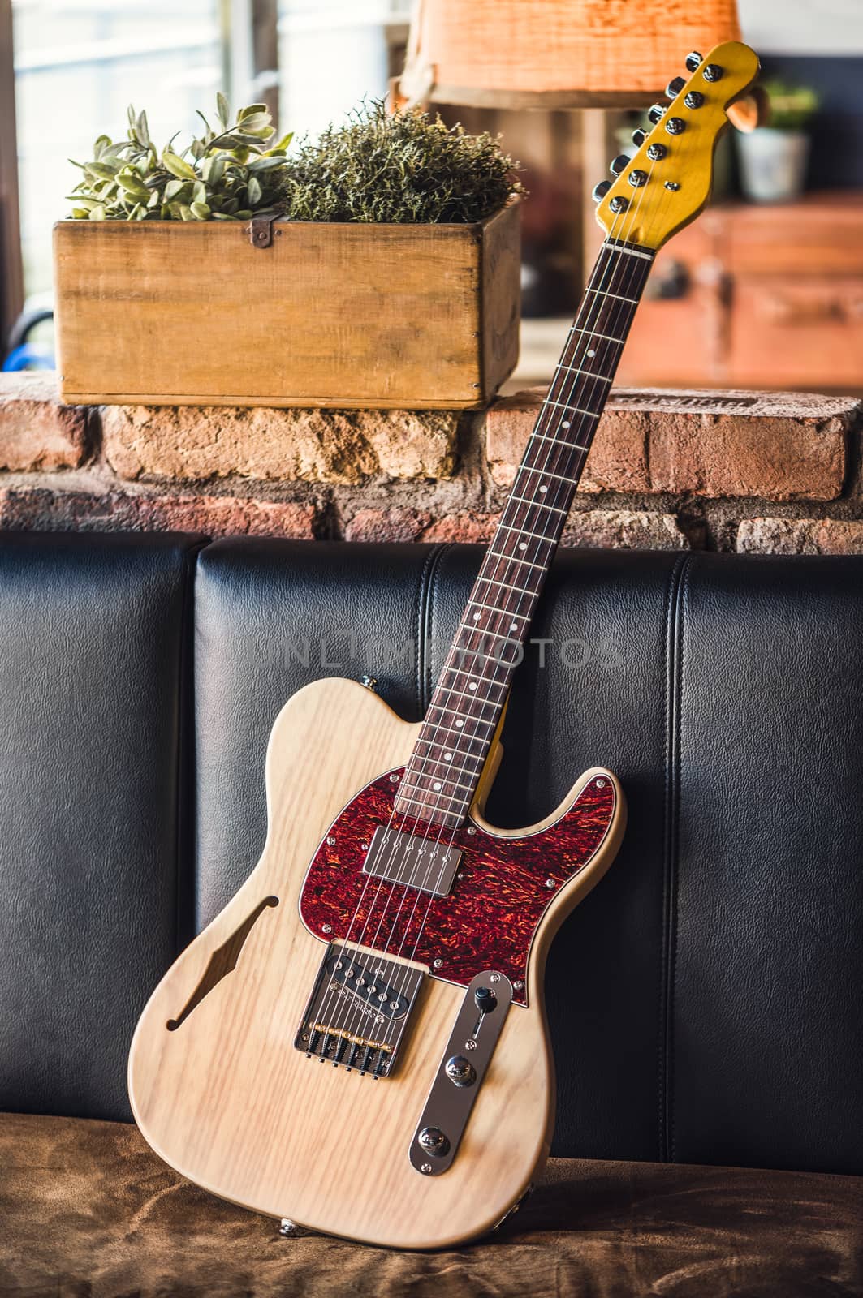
### camera to the guitar string at pixel (x=464, y=655) distance pls
Use meters. Reply in plain English.
Approximately 1.55 meters.

### Which of the electric guitar and the chrome control plate is the physically bigger object? Reply in plain English.
The electric guitar, I'd say.

### Estimate the actual length of the wooden box planter. Use meters. Reply in plain English.
Around 0.38 meters, longest side.

